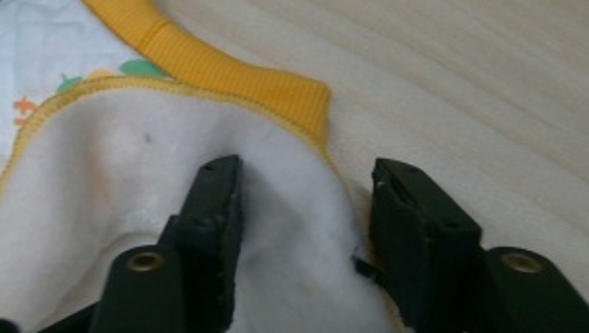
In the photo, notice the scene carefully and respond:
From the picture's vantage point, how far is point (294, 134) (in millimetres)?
92

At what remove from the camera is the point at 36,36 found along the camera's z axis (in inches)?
3.93

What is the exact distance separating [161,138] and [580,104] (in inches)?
4.49

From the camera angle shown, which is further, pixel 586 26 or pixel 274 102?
pixel 586 26

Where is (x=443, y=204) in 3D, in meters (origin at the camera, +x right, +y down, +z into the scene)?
(0.026, 0.007, 0.077)

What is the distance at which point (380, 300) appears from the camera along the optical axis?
8.6cm

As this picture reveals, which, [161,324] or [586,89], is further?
[586,89]

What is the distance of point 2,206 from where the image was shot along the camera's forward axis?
0.263 feet

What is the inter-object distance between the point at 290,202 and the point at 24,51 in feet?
0.244

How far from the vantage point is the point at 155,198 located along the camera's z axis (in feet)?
0.307

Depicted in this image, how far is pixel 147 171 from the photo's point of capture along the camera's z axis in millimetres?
91

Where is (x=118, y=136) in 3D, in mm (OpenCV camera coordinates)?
(-37, -6, 87)

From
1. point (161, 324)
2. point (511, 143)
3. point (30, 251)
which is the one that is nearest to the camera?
point (161, 324)

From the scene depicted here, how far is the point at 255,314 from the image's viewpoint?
0.292 feet

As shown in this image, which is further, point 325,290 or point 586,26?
point 586,26

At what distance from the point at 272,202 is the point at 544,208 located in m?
0.074

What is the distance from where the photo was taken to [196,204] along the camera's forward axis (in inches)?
2.89

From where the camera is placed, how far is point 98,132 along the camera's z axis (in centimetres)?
8.6

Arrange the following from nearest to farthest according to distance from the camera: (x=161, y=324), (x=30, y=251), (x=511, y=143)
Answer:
(x=161, y=324), (x=30, y=251), (x=511, y=143)

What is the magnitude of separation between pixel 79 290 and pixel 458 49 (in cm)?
12.1

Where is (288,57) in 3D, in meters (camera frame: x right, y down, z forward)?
(-0.002, -0.034, 0.131)

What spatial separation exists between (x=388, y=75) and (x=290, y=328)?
0.257ft

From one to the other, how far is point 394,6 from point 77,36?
93mm
